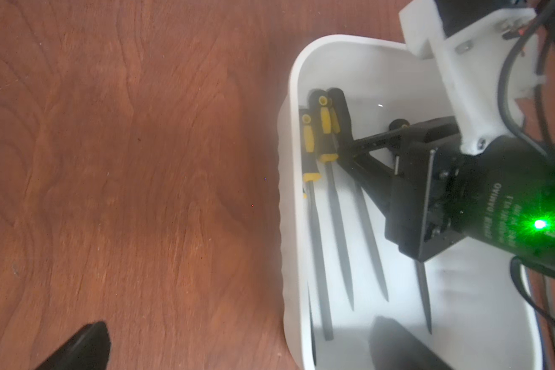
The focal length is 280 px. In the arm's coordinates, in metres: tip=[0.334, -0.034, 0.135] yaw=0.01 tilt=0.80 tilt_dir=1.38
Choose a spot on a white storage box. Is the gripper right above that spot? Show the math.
White storage box: at (483, 338)
Going straight down, the gripper lands at: (211, 289)
Gap right in the picture ≈ 0.201 m
Gap up in the picture ≈ -0.035 m
Picture right, in the arm's axes = (cos(yaw), sin(yaw)) = (cos(0.01), sin(0.01)) = (1.000, 0.010)
Picture up, in the arm's axes = (-sin(yaw), cos(yaw)) = (-0.010, 1.000)
Move = gap right * picture right + gap up * picture up = 0.201 * (1.000, 0.010) + (-0.035) * (-0.010, 1.000) = (0.201, -0.033) m
Target = tip + move = (0.334, -0.034) + (0.201, -0.033) = (0.535, -0.067) m
Length of the move = sqrt(0.201^2 + (-0.033)^2) = 0.204 m
Lined up (within 0.02 m)? 0.204 >= 0.02, so no
